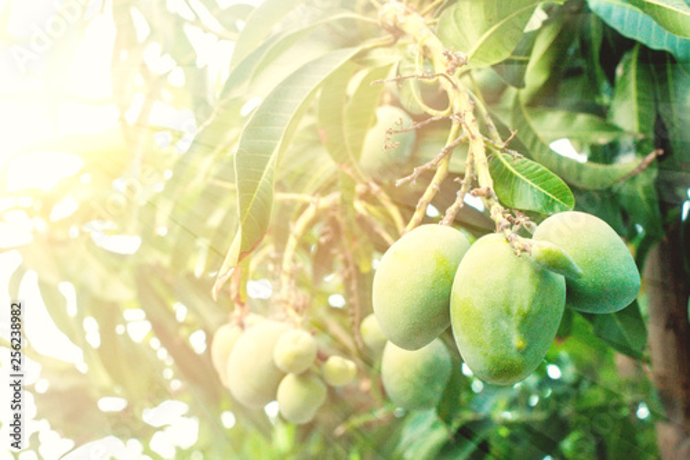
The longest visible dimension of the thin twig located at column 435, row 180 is 84 mm.
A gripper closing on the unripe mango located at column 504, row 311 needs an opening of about 72 mm.
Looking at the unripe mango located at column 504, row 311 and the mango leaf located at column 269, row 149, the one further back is the mango leaf.
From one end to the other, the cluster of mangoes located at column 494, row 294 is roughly 170 mm.
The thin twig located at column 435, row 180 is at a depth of 671 mm.
